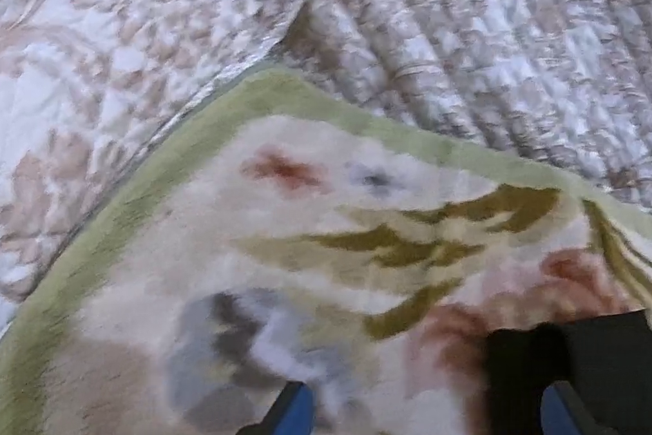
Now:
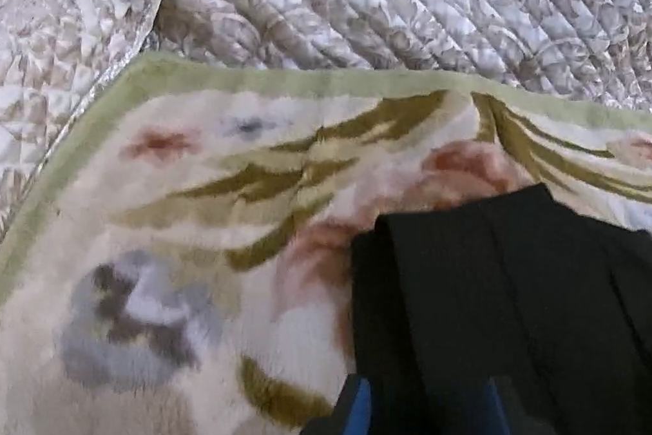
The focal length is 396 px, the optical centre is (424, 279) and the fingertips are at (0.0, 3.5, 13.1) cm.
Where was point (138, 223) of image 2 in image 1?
[266, 257]
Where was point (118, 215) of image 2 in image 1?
[243, 241]
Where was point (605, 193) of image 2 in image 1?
out of view
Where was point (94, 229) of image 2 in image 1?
[213, 247]
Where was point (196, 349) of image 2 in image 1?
[332, 415]
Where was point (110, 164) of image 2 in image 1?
[231, 177]
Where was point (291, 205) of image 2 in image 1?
[422, 281]
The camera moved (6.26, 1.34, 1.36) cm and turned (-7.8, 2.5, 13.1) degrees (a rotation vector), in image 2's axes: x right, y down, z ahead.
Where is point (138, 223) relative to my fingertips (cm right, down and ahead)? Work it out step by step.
Same point in image 1: (266, 257)
Lens distortion: too large to triangulate
Depth by eye: about 17.2 cm
Right of the camera: about -15.5 cm
Down from the camera: about -3.0 cm
Offset = (right, down, depth) - fingertips = (-15.5, -3.0, 17.2) - (0.0, 3.5, 13.1) = (-15.5, -6.5, 4.1) cm
Between the fingers? no
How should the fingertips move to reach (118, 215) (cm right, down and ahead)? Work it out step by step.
Same point in image 1: (243, 241)
Lens distortion: too large to triangulate
Depth by eye: about 17.0 cm
Right of the camera: about -17.1 cm
Down from the camera: about -3.6 cm
Offset = (right, down, depth) - fingertips = (-17.1, -3.6, 17.0) - (0.0, 3.5, 13.1) = (-17.1, -7.1, 3.9) cm
Between the fingers? no
